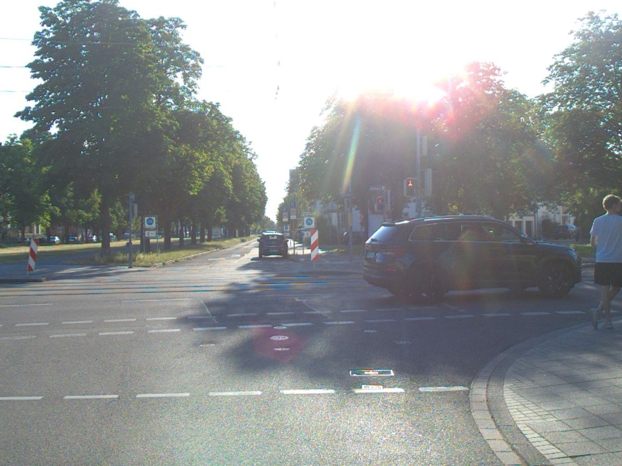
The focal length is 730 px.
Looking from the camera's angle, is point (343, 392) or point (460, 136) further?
point (460, 136)

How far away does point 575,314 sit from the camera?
40.9ft

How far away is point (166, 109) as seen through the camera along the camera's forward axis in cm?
4716

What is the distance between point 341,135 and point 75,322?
35.0 metres

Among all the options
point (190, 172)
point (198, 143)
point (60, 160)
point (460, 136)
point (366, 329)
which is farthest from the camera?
point (190, 172)

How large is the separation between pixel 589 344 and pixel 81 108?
32.2 meters

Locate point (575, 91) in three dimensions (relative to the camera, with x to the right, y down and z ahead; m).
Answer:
(13.21, -6.74, 36.28)

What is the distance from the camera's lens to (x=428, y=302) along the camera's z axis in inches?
565

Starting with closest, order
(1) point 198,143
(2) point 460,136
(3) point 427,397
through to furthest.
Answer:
(3) point 427,397
(2) point 460,136
(1) point 198,143

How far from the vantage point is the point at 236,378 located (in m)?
7.72

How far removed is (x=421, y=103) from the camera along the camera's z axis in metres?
33.8

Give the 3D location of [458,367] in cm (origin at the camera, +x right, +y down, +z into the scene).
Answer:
(167, 146, 822)

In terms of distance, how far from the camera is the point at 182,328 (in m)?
11.4

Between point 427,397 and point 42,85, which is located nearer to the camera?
point 427,397

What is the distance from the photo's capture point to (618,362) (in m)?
7.79

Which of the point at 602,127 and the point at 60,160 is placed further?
the point at 60,160

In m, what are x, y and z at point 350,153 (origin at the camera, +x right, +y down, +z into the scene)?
(2.35, -4.48, 43.07)

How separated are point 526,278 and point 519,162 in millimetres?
19038

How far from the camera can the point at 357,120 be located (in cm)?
4507

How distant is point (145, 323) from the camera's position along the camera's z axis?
39.8 feet

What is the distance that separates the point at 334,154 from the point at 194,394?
3973 centimetres

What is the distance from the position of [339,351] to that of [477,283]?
19.7 feet

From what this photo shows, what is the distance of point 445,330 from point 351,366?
300 centimetres
